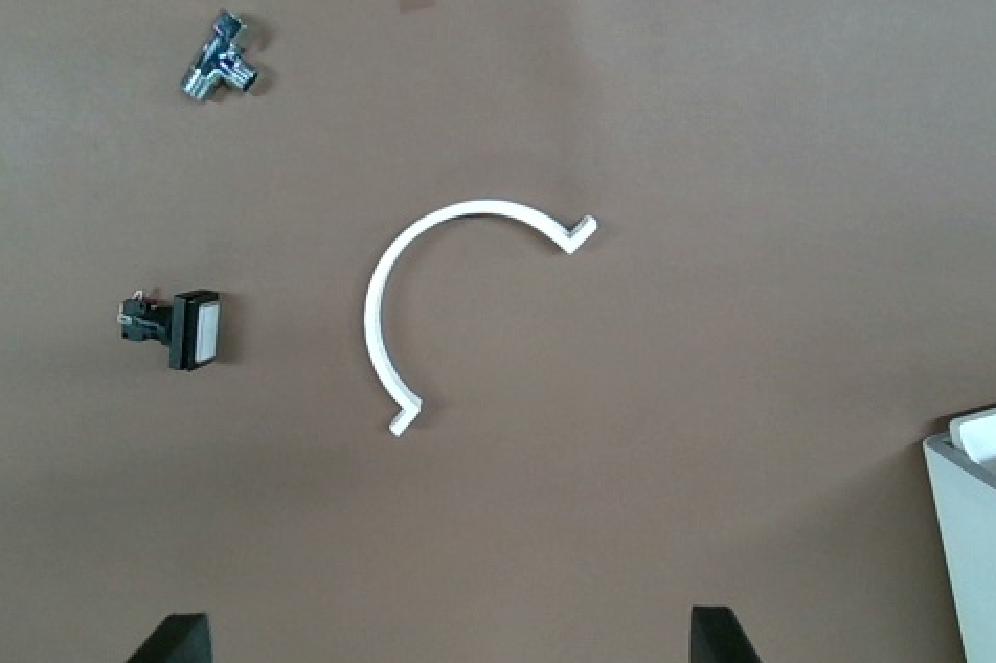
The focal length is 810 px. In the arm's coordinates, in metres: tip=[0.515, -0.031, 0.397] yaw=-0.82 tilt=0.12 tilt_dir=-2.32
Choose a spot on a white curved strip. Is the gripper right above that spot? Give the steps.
White curved strip: pixel (503, 208)
Going straight down, the gripper lands at: (486, 290)
Error right in the image ≈ 0.013 m
Error up in the image ≈ 0.056 m
Image right, in the arm's axes = (cos(yaw), sin(yaw)) = (cos(-0.82), sin(-0.82)) = (0.682, -0.731)
Image up, in the arm's axes = (-sin(yaw), cos(yaw)) = (0.731, 0.682)
Move = error right × image right + error up × image up = 0.013 × (0.682, -0.731) + 0.056 × (0.731, 0.682) = (0.050, 0.029) m
Goal = tip + move = (0.515, -0.031) + (0.050, 0.029) = (0.565, -0.002) m
Length of the move = √(0.050² + 0.029²) = 0.058 m
Lined up (within 0.02 m)? 0.058 ≥ 0.02, so no
